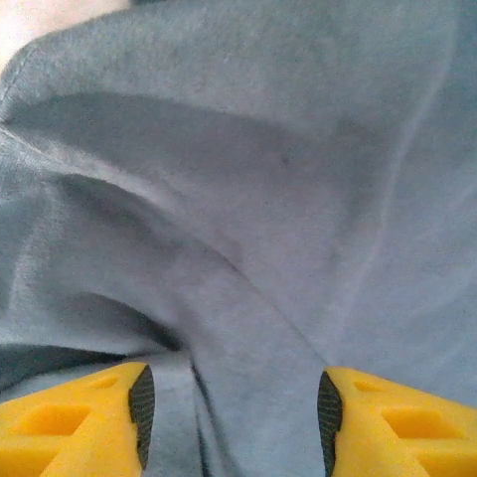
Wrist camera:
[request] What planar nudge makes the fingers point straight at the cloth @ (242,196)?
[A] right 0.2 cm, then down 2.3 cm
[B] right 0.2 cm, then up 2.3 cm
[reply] B
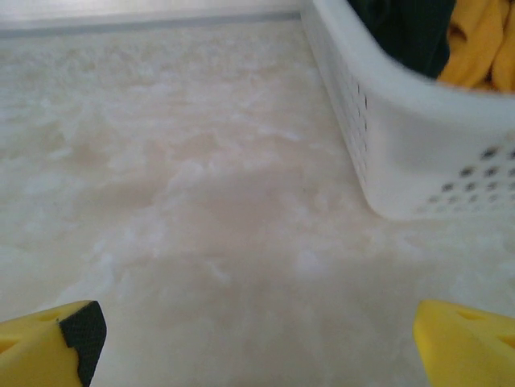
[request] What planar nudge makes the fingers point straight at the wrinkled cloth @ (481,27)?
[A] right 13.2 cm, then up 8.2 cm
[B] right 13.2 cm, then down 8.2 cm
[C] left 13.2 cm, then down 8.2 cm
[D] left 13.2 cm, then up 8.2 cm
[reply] A
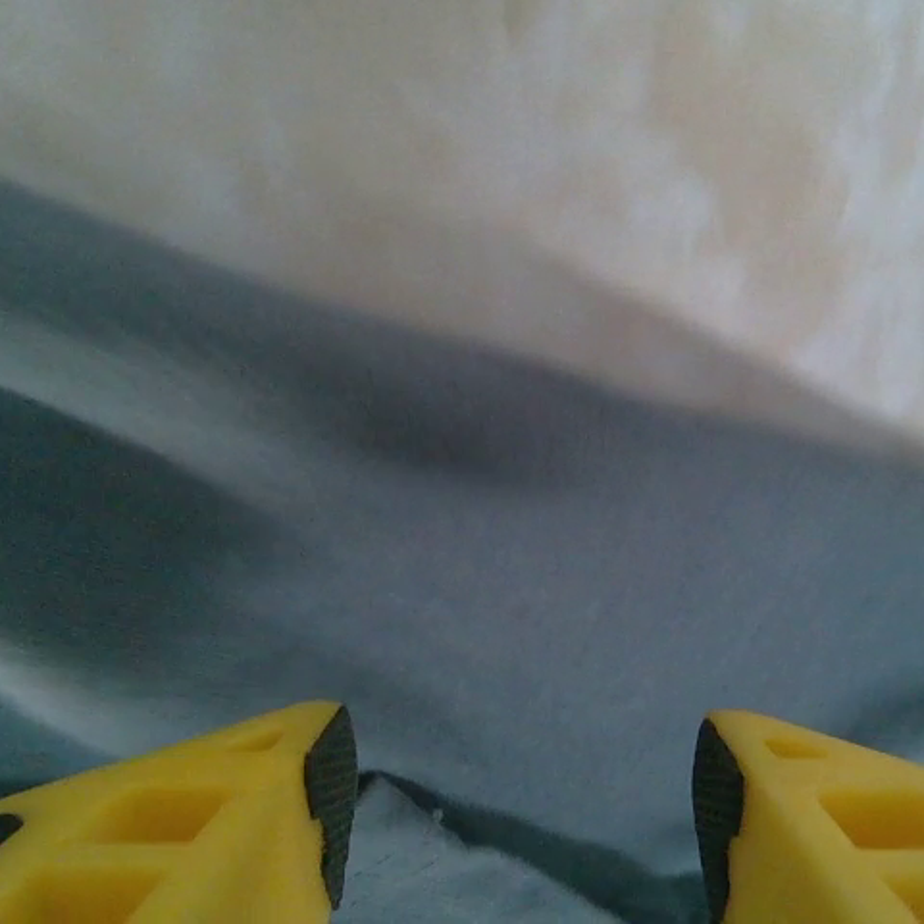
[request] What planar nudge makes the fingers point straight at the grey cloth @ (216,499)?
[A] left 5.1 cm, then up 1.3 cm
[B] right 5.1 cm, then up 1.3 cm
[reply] A
